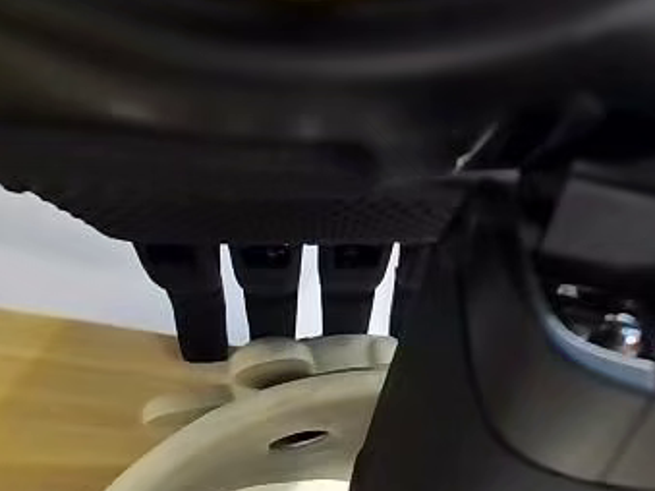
In camera coordinates, pixel (194, 484) has a depth of 0.098 metres.
In this image, the depth of pixel (275, 401) is roughly 0.093 metres.
Along the camera's viewing axis, pixel (190, 105) is 0.056 metres out.
Of pixel (371, 370) and pixel (495, 171), the more distant from the viewpoint is pixel (371, 370).
The image puts pixel (124, 120) at a depth of 0.058 metres.
